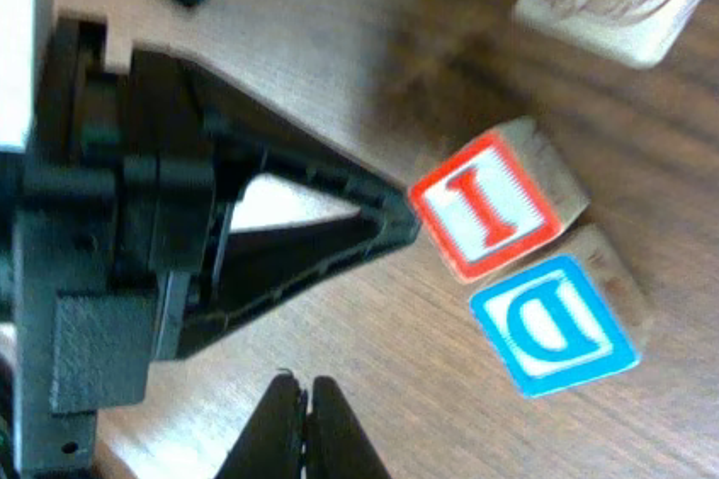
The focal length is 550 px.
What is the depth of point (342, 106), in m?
0.188
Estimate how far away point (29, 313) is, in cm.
8.6
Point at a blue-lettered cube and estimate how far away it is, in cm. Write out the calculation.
Location: (553, 333)
Edges: (504, 358), (633, 282)
Span in the image = sqrt((633 - 504)^2 + (358 - 282)^2) = 150 px
True span: about 3.8 cm
Distance = focal length * true span / span in the image = 550 * 3.8 / 150 = 13.9 cm
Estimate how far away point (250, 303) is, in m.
0.137
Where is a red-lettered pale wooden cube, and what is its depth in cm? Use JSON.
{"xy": [493, 206], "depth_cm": 13.3}
